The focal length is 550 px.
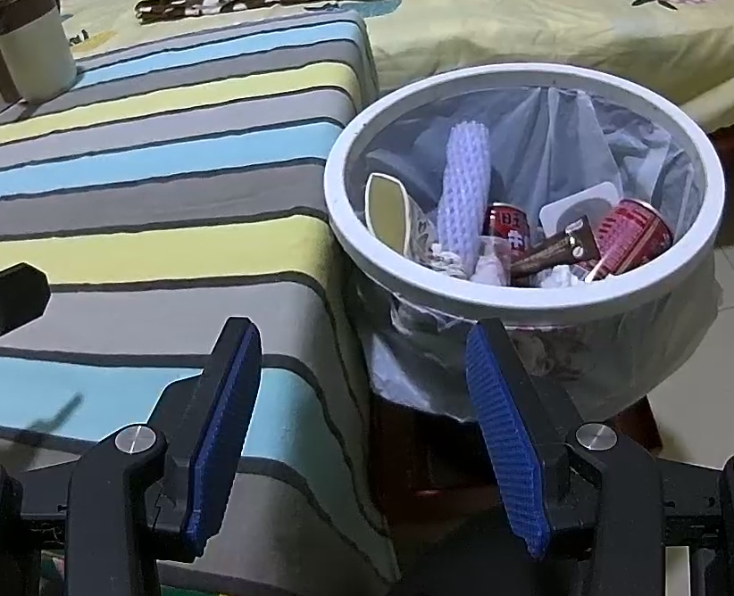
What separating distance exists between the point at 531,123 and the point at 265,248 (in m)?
0.23

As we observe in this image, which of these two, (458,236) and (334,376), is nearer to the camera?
(334,376)

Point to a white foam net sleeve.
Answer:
(465, 186)

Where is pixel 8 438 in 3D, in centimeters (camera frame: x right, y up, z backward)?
(-17.1, -7.7, -22.1)

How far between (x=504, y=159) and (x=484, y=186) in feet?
0.17

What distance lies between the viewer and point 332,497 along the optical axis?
25.9 cm

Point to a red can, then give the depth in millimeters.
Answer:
(635,235), 311 millimeters

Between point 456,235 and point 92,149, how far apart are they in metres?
0.30

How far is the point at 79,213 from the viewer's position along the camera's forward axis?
34.3 cm

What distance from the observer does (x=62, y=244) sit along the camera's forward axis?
0.32 meters

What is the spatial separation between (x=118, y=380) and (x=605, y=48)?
2.153ft

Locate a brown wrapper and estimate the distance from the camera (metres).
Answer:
(554, 249), 0.336 metres

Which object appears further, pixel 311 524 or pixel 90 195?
pixel 90 195

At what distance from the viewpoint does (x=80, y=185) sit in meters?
0.37

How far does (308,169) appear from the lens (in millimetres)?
336

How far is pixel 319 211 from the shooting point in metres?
0.31

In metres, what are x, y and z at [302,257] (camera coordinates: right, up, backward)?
(-0.034, 0.021, -0.284)

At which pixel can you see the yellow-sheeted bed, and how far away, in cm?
[683,24], 58.0 cm

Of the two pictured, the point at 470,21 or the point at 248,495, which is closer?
the point at 248,495

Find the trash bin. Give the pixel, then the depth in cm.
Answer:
(712, 177), 26.3 cm

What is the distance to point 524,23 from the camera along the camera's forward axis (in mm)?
619

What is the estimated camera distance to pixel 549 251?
0.34m
